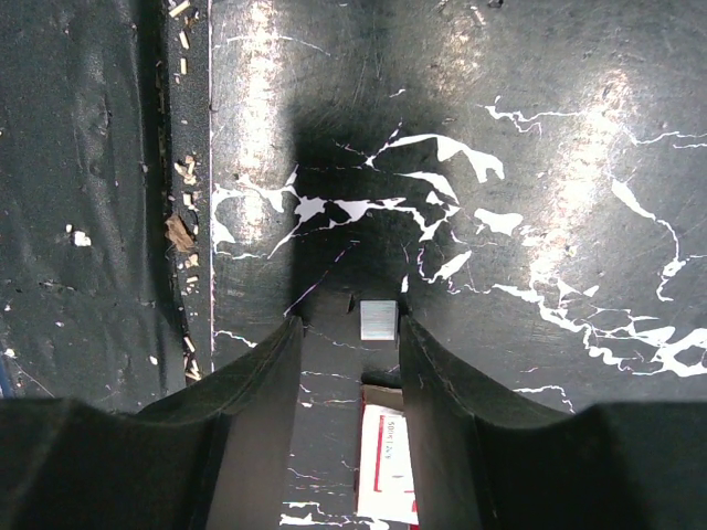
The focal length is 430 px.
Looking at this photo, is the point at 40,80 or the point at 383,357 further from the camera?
the point at 383,357

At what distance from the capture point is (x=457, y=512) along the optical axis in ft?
0.227

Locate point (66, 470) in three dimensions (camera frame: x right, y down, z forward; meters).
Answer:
(-0.022, 0.016, 0.033)

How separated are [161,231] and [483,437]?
0.124 meters

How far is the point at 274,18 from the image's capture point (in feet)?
0.354

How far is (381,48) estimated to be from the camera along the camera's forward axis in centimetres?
11.1

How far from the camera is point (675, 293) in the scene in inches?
5.62

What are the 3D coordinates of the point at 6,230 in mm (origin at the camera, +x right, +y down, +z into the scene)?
(-114, -13, 140)

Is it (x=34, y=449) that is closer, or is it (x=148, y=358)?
(x=34, y=449)

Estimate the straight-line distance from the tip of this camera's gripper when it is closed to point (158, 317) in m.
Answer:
0.071

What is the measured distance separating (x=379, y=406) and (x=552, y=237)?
0.082 metres

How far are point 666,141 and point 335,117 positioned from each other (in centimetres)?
9.3

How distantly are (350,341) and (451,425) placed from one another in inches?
3.42

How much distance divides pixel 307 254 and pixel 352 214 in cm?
2.0

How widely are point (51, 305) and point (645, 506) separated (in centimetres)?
17.9

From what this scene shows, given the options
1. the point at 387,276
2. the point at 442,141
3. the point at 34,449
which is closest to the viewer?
the point at 34,449

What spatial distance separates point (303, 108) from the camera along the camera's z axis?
118 mm

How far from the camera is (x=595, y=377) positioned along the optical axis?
6.32 inches

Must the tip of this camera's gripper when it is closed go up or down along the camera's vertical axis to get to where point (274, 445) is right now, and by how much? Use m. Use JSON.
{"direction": "down", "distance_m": 0.020}

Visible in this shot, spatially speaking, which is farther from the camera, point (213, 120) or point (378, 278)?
point (378, 278)

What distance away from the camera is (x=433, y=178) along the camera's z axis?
126 mm

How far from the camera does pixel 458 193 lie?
0.128m

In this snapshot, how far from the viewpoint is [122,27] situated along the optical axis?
0.368 ft

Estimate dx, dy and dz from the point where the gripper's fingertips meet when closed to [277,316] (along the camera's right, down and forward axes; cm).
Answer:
(-2.5, -0.3, 0.1)

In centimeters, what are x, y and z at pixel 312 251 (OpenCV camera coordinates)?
(-1.3, -0.6, 13.8)

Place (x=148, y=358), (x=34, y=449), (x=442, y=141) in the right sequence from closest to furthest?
(x=34, y=449) < (x=442, y=141) < (x=148, y=358)

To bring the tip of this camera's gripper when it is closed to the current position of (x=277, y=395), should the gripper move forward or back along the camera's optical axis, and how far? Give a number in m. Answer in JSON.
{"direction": "back", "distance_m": 0.048}
